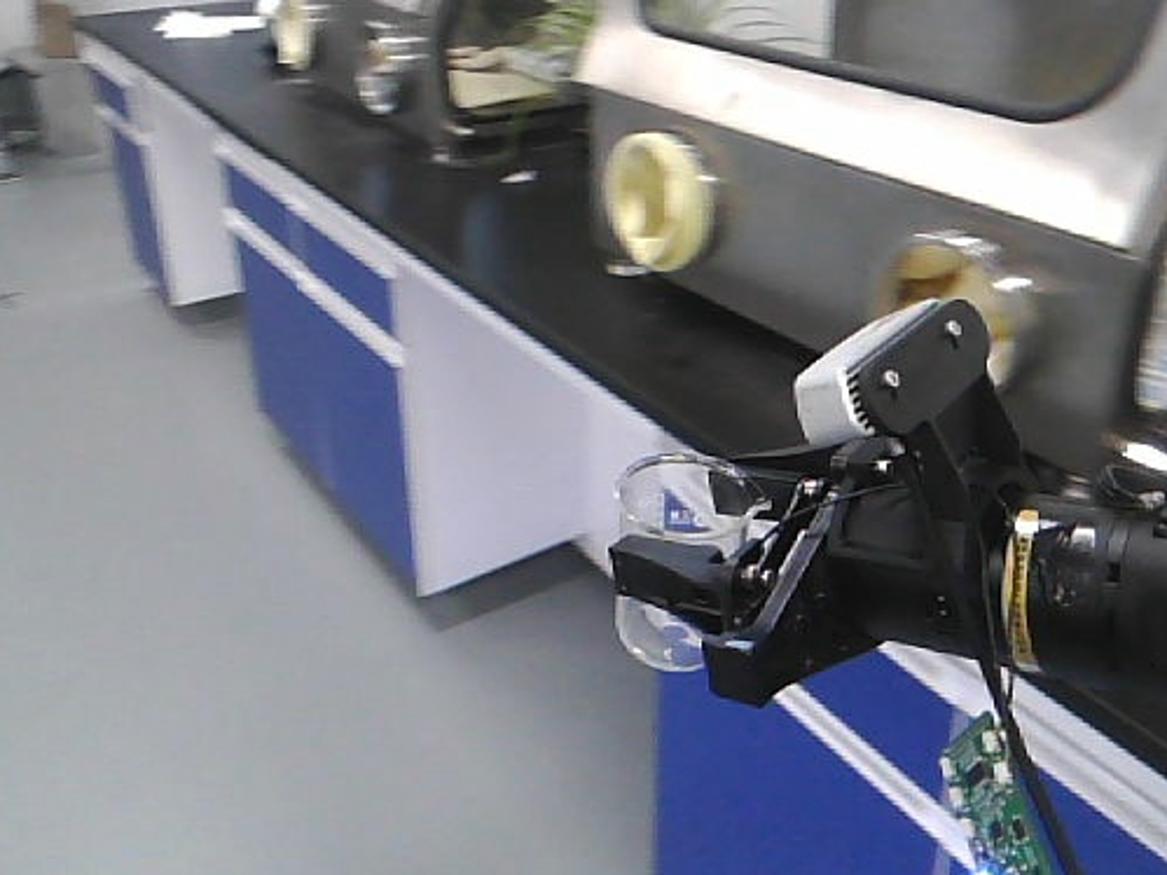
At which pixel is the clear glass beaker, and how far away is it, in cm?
(728, 497), 48.3 cm
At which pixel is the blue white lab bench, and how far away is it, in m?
(466, 338), 1.818 m
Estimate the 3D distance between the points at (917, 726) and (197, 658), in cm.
140.0
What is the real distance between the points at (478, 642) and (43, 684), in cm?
72.9
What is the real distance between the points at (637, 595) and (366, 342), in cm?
143.9
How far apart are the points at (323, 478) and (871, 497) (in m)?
1.834
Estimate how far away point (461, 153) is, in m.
1.912
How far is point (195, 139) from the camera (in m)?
2.847
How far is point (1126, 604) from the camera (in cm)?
33.1
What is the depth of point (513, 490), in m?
1.994
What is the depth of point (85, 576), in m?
2.190
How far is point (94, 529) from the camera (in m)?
2.345
